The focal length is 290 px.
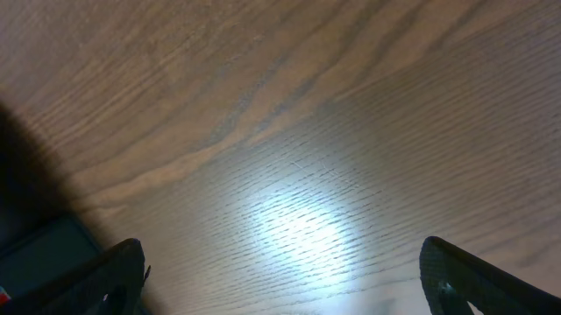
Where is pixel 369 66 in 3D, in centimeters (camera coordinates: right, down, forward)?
(6.1, -6.0, 18.9)

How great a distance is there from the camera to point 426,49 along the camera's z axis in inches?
7.05

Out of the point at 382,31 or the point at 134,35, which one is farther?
the point at 134,35

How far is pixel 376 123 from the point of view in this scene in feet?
0.660

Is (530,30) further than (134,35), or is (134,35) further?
(134,35)

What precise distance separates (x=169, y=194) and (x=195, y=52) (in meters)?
0.128

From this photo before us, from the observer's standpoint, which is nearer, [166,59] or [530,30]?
[530,30]

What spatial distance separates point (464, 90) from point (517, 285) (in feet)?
0.513

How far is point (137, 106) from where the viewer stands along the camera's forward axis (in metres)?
0.234

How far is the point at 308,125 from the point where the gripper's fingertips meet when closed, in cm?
13.2

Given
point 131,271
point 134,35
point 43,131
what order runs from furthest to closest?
1. point 43,131
2. point 134,35
3. point 131,271

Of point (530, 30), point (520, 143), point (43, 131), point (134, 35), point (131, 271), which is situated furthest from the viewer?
point (43, 131)

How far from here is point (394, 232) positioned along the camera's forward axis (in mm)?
228

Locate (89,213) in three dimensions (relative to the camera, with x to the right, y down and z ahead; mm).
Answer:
(-192, 58, 287)

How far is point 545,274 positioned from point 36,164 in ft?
1.492

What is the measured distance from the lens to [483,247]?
21.7 cm

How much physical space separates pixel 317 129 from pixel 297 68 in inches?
1.82

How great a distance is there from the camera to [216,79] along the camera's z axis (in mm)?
213

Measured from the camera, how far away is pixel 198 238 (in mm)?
270

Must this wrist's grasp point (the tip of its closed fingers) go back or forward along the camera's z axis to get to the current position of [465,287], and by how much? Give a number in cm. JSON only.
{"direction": "back", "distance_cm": 2.4}

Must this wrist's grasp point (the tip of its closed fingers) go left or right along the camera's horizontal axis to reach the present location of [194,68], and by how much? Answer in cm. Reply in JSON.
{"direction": "left", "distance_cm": 6.3}

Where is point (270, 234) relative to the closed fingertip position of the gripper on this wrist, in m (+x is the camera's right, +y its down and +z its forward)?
(-0.006, 0.034, 0.157)

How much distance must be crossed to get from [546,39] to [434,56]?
0.060 metres

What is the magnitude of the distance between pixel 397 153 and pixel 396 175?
0.017 m

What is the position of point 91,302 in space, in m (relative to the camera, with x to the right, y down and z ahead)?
(-0.047, 0.037, 0.071)

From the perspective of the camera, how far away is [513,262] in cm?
21.7

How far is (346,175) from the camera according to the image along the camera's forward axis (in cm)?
21.9
